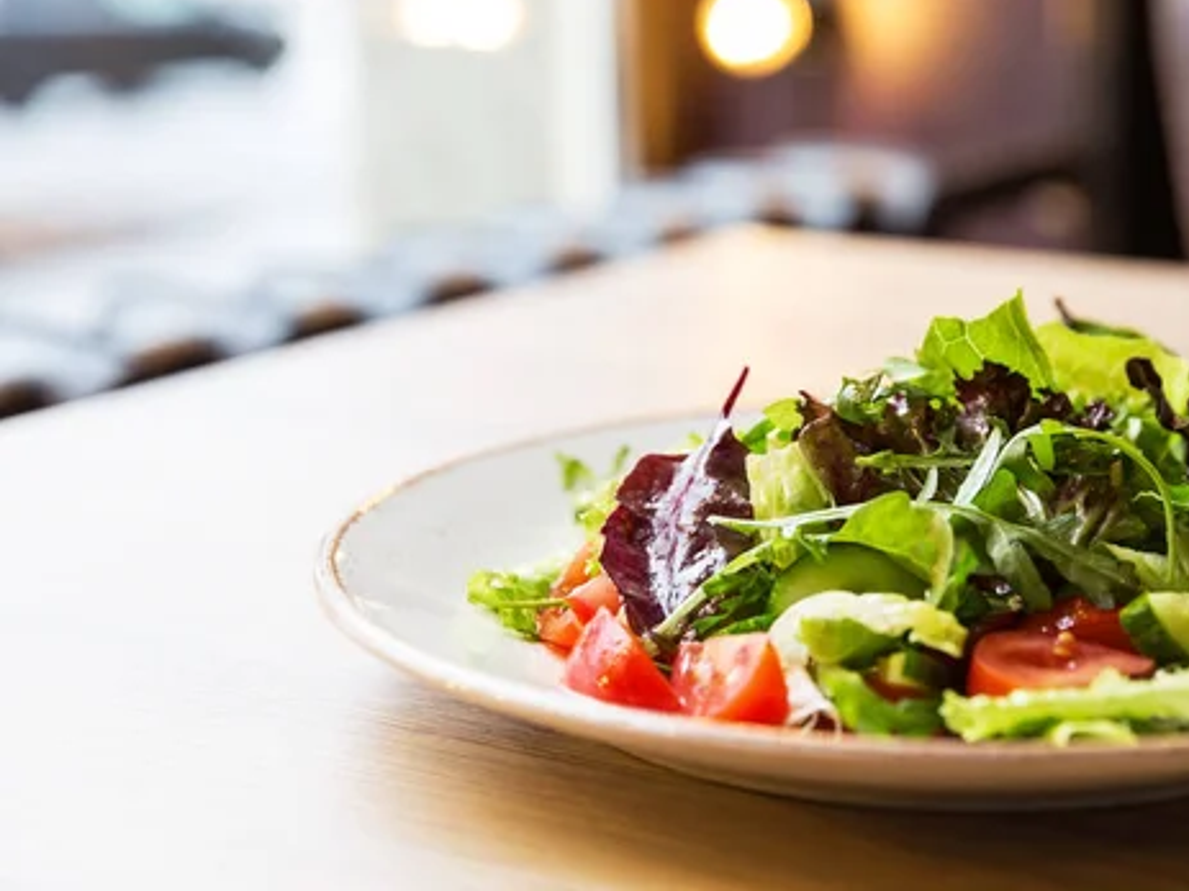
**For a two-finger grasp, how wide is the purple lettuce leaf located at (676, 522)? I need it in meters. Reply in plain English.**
Close to 0.032 meters.

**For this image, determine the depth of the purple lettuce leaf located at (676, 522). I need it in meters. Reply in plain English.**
Estimated at 0.767 meters.

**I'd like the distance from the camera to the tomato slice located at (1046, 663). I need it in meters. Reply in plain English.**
Somewhere near 0.699 meters.

